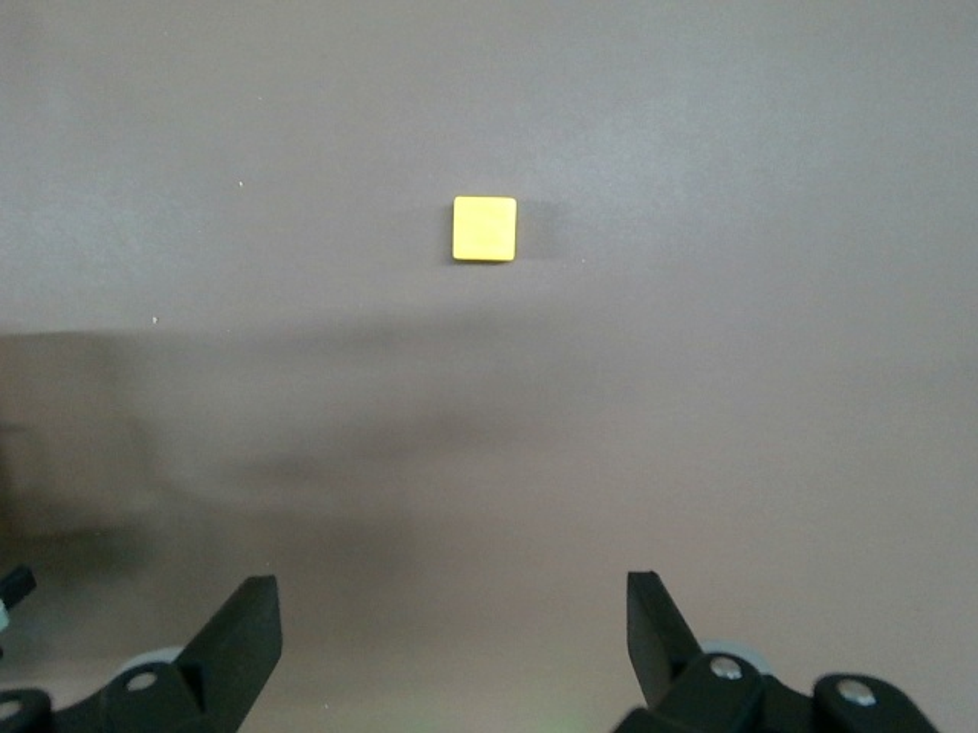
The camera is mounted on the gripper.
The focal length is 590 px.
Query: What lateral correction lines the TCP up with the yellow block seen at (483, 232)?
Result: 0.6 cm right.
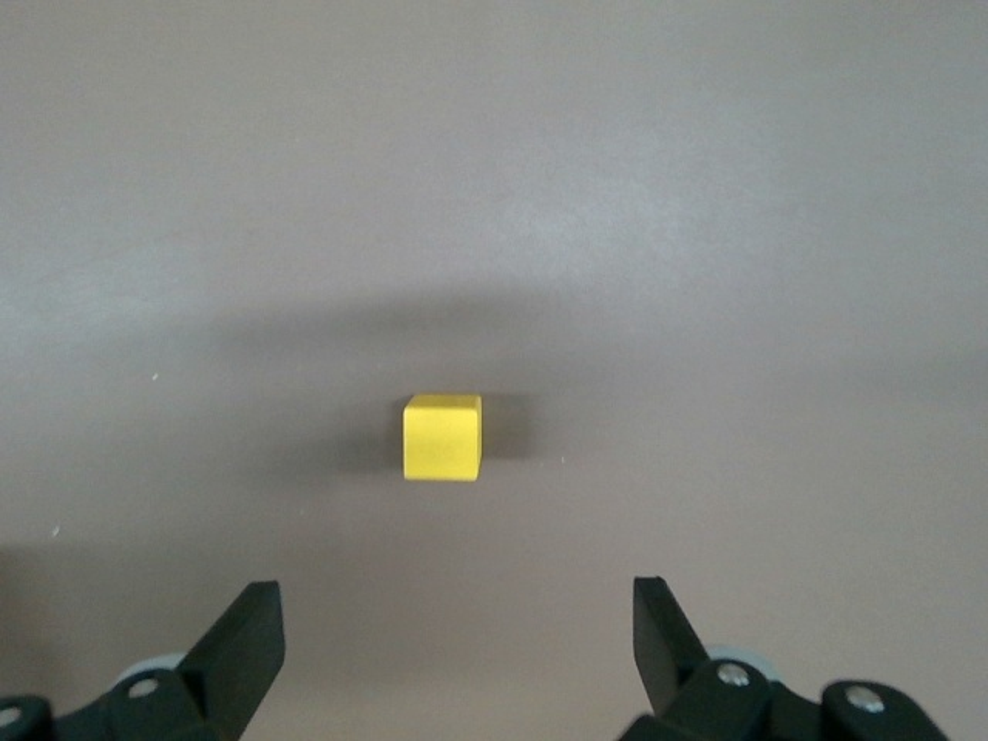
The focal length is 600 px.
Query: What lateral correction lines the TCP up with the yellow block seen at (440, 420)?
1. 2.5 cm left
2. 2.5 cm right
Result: 1.
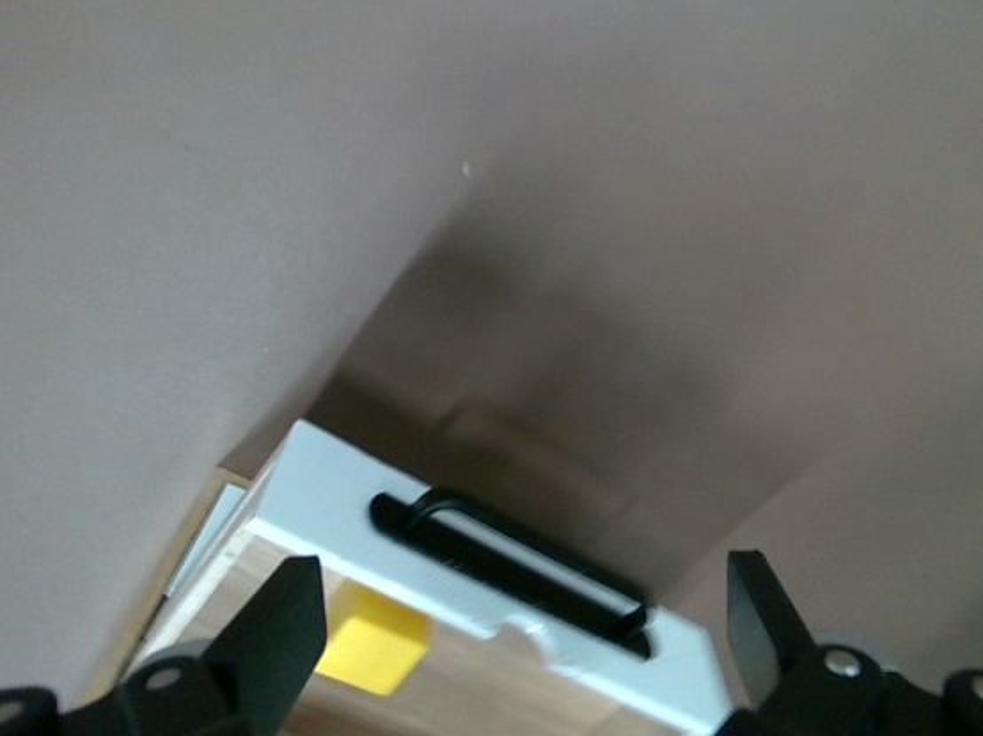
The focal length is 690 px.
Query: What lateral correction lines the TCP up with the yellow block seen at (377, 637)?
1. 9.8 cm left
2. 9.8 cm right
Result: 1.
